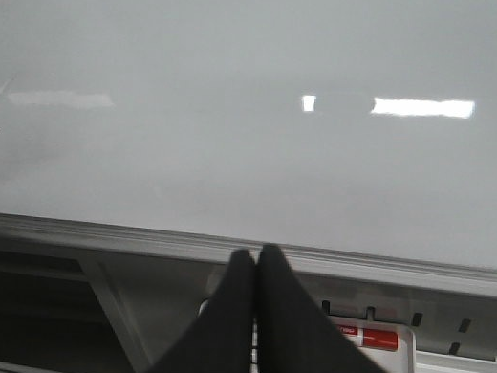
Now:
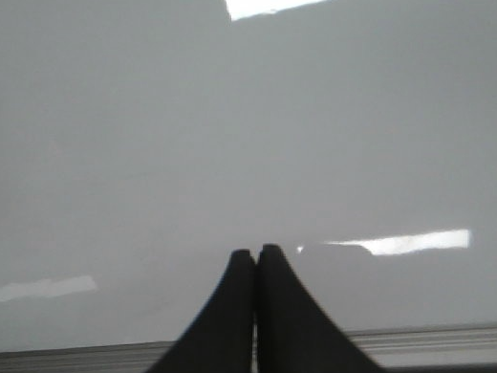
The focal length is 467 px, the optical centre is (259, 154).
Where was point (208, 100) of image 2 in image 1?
[253, 61]
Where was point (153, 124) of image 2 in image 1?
[205, 73]
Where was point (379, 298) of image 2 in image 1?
[361, 234]
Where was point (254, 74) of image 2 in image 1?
[295, 45]
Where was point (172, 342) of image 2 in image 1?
[207, 238]
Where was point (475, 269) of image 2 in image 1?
[434, 225]
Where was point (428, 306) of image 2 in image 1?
[394, 244]
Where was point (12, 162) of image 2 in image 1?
[86, 84]
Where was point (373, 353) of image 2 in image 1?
[348, 269]
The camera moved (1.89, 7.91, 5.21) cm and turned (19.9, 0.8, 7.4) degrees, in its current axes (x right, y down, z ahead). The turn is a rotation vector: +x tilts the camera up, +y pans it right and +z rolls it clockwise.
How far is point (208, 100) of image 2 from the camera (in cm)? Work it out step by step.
Match in image 1: (253, 61)
Lens distortion: small
Without the rotation = (253, 61) rotated by (-19.9, -0.8, -7.4) degrees = (245, 226)
Disparity in y = 226 - 100 = 126 px
Pixels from centre = 226 - 154 = 72 px
Depth = (focal length · move down - pixels from centre · move ahead) / disparity = (467 · 7.91 - 72 · 5.21) / 126 = (3693.97 - 375.12) / 126 = 3318.85 / 126 = 26.3 cm
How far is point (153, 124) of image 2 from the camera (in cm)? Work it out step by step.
Match in image 1: (205, 73)
Lens distortion: small
Without the rotation = (205, 73) rotated by (-19.9, -0.8, -7.4) degrees = (199, 245)
Disparity in y = 245 - 124 = 121 px
Pixels from centre = 245 - 154 = 91 px
Depth = (focal length · move down - pixels from centre · move ahead) / disparity = (467 · 7.91 - 91 · 5.21) / 121 = (3693.97 - 474.11) / 121 = 3219.86 / 121 = 26.6 cm
